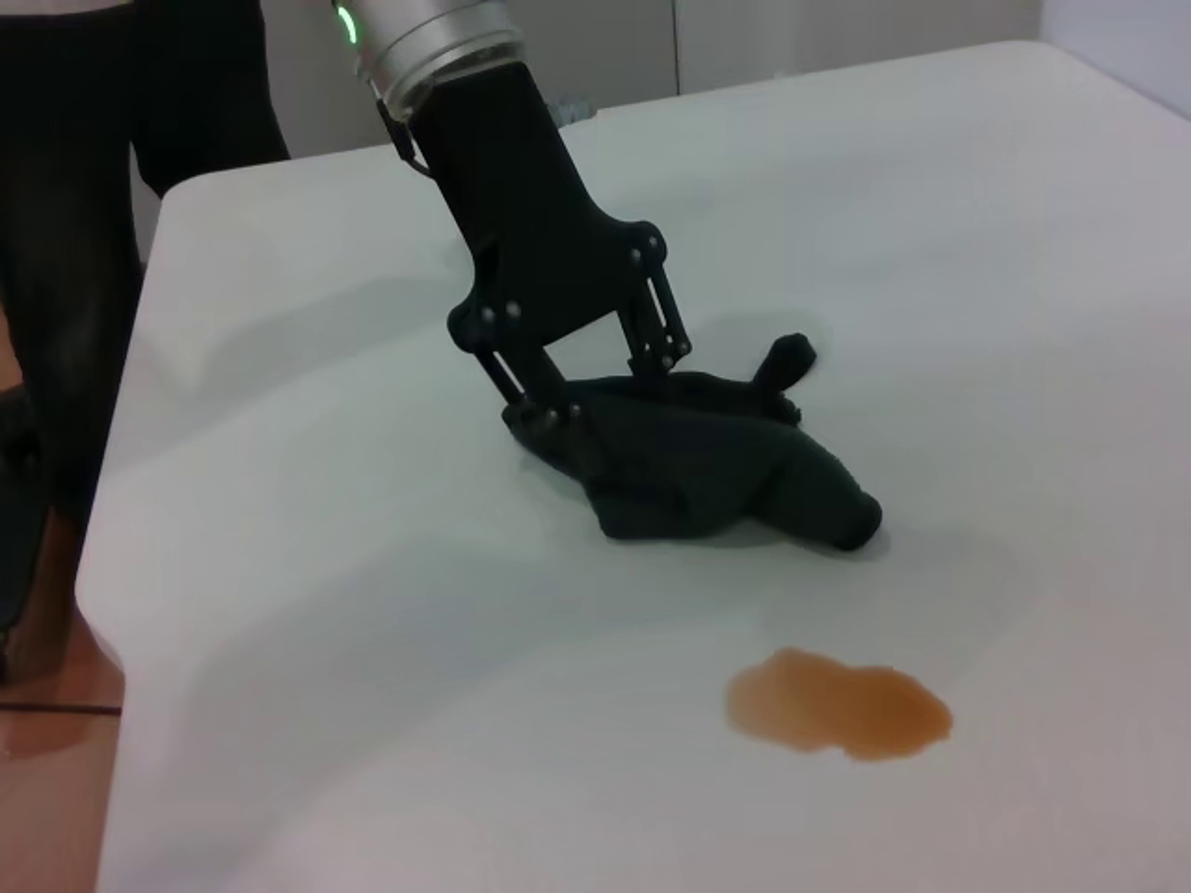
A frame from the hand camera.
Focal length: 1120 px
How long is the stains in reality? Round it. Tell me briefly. Along its longest axis, the stains measures 7 cm.
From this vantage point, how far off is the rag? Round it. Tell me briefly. The range from the camera to the rag is 38 cm.
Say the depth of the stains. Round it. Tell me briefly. The camera sees the stains at a depth of 34 cm.
